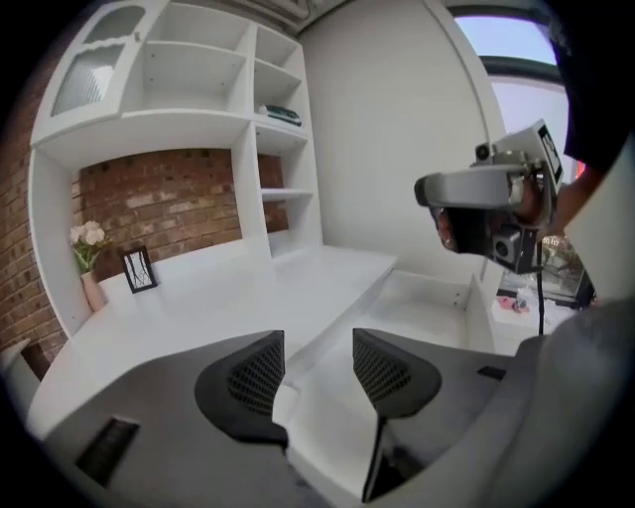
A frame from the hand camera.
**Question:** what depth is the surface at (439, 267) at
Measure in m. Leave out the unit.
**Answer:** 0.661

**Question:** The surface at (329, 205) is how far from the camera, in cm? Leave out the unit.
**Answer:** 100.8

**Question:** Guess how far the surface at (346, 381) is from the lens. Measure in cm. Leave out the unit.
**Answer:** 22.4

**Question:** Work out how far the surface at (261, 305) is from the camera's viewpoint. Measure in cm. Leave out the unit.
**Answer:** 29.0

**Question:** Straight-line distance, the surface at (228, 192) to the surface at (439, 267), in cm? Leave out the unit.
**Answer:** 115.5

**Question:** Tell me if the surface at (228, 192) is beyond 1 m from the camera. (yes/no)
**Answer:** No

